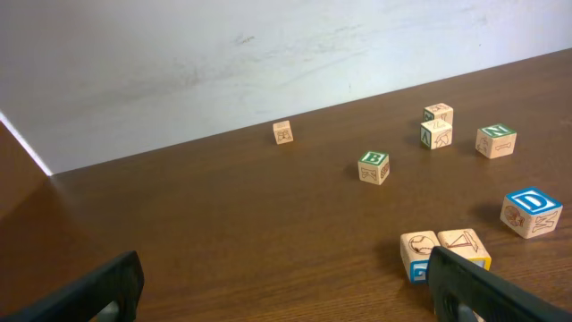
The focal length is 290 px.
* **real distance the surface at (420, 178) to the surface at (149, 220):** 382 mm.
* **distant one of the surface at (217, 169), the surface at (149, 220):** The surface at (217, 169).
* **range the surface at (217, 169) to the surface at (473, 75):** 544 mm.
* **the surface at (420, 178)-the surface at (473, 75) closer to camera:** The surface at (420, 178).
